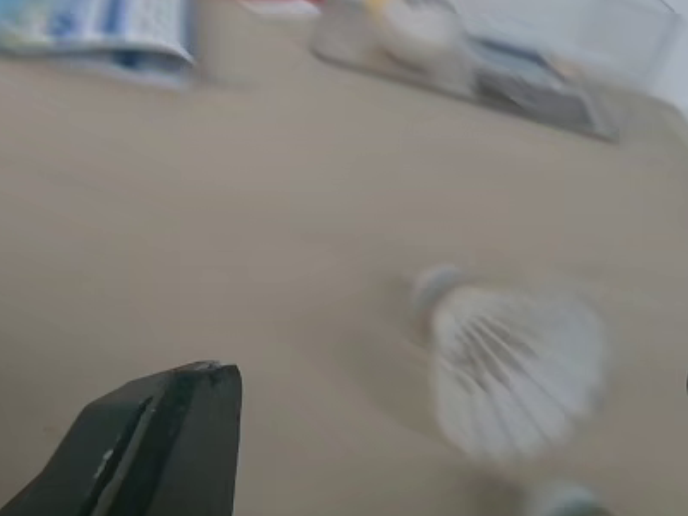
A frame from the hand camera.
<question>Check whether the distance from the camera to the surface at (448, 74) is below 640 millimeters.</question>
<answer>yes</answer>
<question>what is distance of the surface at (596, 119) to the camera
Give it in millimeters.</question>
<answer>approx. 535 millimeters</answer>
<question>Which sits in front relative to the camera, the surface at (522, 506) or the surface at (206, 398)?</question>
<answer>the surface at (206, 398)</answer>
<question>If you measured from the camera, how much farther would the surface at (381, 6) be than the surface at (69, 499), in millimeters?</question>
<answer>approx. 426 millimeters</answer>
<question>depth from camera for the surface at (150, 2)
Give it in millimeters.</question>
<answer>approx. 443 millimeters</answer>
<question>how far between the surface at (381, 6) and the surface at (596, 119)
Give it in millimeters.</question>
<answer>approx. 192 millimeters</answer>
